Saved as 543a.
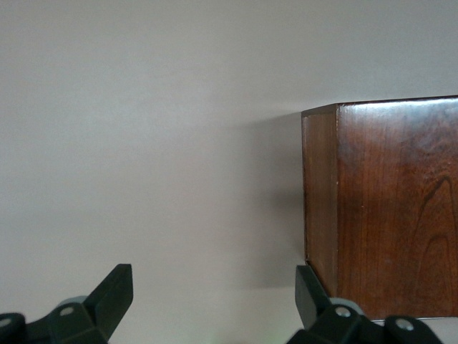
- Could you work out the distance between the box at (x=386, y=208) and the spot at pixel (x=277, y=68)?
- About 348 mm apart.
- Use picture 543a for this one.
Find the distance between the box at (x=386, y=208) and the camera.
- About 409 mm.
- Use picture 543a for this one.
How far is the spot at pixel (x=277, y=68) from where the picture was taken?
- About 582 mm.
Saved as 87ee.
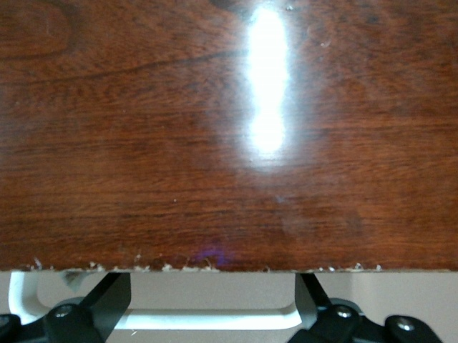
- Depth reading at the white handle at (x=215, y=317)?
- Maybe 148 mm.
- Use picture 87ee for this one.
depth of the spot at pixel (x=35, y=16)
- About 123 mm.
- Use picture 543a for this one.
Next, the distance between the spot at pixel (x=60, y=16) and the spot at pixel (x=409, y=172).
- Estimated: 718 mm.
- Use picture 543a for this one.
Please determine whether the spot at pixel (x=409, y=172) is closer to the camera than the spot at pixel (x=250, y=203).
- yep
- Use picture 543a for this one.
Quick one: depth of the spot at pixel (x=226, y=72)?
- Depth: 585 mm.
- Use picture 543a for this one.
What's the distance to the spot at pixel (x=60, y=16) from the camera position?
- I'd estimate 574 mm.
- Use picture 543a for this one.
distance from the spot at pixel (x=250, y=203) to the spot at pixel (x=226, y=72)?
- Just about 290 mm.
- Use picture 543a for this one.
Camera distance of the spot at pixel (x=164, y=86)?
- 593 mm from the camera.
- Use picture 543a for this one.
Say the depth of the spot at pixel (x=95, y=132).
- It's about 612 mm away.
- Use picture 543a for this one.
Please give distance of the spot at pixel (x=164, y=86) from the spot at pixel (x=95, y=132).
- Around 185 mm, point to point.
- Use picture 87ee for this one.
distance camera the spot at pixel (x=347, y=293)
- The depth is 297 mm.
